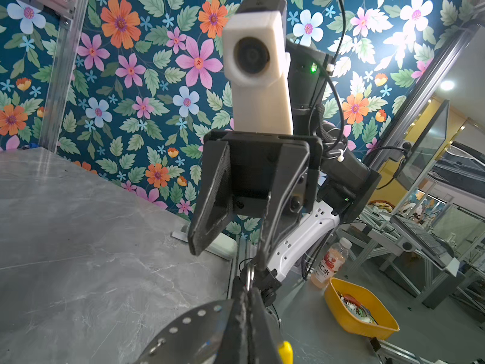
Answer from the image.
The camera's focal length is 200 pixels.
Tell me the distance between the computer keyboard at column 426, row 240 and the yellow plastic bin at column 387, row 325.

336 mm or so.

